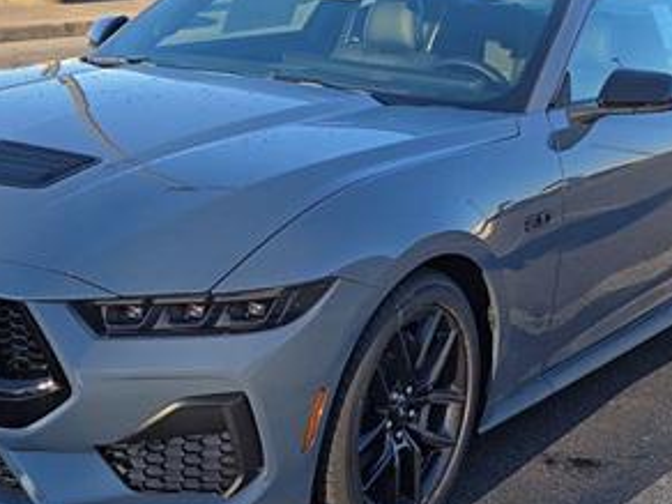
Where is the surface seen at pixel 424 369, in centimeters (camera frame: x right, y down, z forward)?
(22, 30, 369)

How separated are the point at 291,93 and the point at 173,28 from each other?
0.89 meters

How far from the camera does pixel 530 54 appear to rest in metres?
4.43

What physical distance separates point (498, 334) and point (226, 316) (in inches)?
40.5

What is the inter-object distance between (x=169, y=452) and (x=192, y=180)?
65cm

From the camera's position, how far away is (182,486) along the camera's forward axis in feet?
10.4

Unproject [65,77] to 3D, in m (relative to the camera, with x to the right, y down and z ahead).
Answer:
(-0.84, -0.54, 4.48)

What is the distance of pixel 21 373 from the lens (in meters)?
3.09

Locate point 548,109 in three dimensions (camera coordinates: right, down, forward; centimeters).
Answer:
(62, -42, 428)

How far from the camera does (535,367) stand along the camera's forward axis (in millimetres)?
4193

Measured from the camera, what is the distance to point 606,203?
172 inches

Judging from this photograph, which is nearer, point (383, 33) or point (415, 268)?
point (415, 268)

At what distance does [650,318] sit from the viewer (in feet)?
16.2

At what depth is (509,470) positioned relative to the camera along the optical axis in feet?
14.1

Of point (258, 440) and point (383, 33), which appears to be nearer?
point (258, 440)

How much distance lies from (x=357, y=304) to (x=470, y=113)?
3.44 feet

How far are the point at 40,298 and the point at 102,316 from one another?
137 mm

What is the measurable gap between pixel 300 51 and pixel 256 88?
41cm

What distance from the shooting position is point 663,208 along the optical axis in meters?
4.75

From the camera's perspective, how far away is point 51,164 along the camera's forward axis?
3471 millimetres

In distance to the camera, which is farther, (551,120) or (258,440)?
(551,120)
